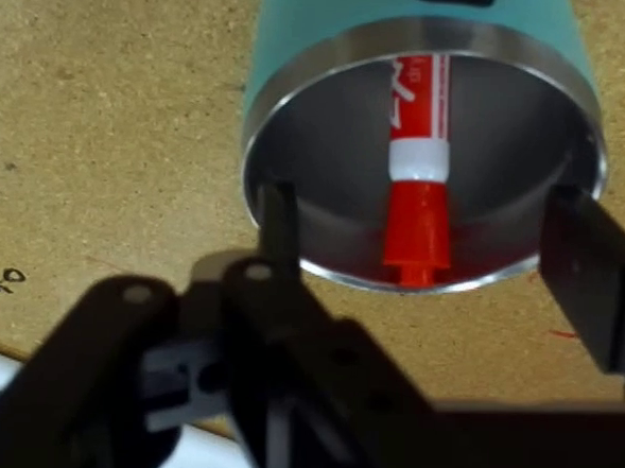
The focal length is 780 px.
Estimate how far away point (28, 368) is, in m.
0.100
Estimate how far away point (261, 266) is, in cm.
12.6
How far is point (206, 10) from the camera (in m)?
0.294
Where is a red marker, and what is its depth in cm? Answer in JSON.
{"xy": [419, 89], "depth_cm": 21.2}
